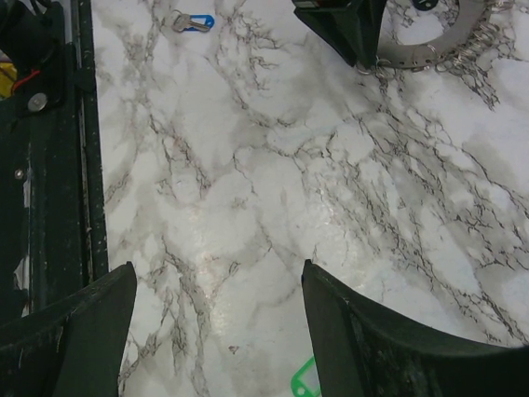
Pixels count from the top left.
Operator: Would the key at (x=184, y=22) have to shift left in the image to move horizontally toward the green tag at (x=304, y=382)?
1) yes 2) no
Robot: 2
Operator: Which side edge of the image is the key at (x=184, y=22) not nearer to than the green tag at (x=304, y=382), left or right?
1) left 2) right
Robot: 2
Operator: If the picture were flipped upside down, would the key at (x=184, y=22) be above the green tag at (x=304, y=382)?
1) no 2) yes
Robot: 1
